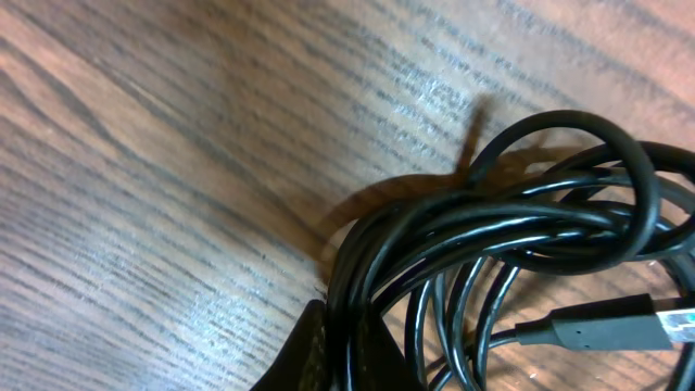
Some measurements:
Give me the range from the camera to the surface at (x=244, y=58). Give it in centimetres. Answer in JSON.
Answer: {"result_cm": 8.6}
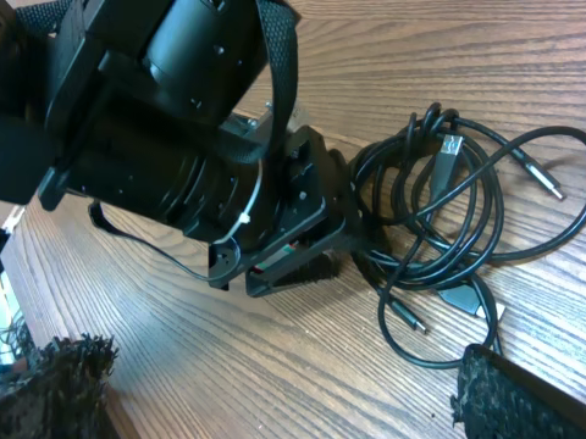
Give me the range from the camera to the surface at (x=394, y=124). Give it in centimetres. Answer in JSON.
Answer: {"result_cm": 32.8}
